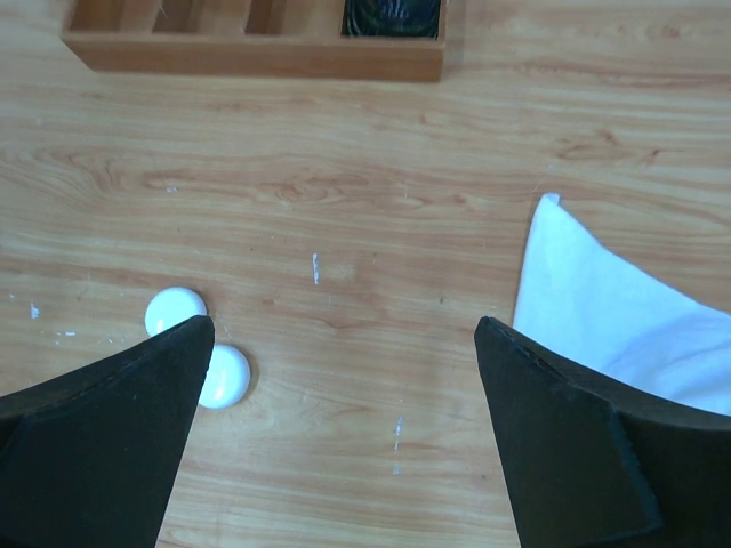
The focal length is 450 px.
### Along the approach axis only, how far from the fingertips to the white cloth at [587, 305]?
4.8 in

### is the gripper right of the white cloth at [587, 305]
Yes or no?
No

